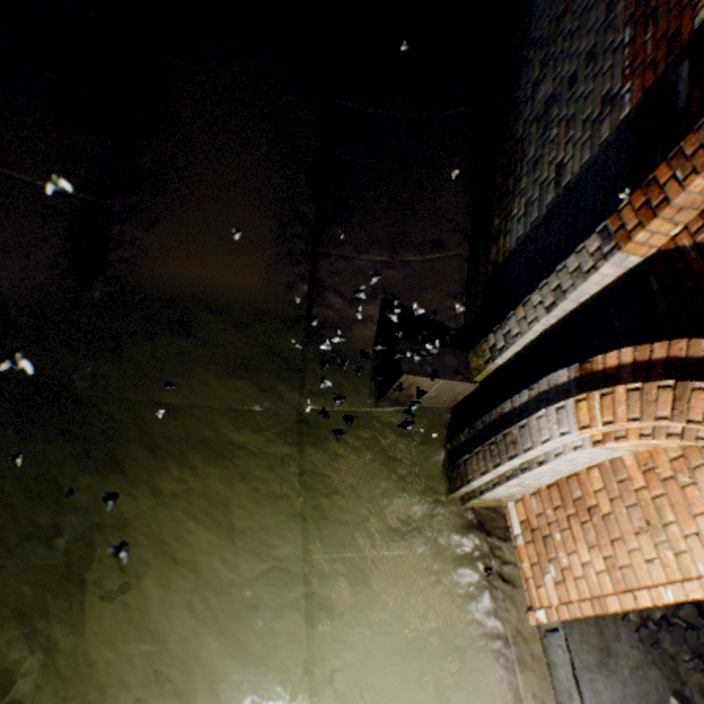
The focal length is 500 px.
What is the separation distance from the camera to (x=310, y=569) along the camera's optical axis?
363 centimetres

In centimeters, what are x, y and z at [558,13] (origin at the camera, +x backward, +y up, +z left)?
(-426, 272, -167)

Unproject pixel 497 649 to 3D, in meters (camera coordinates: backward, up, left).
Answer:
(-3.46, -2.14, -1.04)

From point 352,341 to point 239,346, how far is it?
1.00 metres

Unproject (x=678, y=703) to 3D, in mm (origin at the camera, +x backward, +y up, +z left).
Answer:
(-3771, -2762, -2560)

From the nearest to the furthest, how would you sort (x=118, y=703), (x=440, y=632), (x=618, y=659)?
1. (x=118, y=703)
2. (x=440, y=632)
3. (x=618, y=659)

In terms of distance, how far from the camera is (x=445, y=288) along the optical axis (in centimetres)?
470

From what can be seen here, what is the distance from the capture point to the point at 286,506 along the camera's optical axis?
3.93 metres

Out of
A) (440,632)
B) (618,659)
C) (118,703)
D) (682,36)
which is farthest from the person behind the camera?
(618,659)

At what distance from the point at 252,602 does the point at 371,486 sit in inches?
50.3

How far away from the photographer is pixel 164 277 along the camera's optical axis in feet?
13.5

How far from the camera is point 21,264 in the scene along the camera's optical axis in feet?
11.8

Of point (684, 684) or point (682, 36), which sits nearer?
point (682, 36)

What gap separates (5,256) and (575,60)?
442cm

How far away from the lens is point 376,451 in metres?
4.31

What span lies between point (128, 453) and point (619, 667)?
413cm

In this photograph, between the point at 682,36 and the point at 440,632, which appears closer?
the point at 682,36

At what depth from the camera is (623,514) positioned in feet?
10.3

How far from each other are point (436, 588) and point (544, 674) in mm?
948

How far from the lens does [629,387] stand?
106 inches

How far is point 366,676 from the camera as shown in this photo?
3.34 m

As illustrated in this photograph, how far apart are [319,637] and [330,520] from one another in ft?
2.69

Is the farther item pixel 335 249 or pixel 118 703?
pixel 335 249
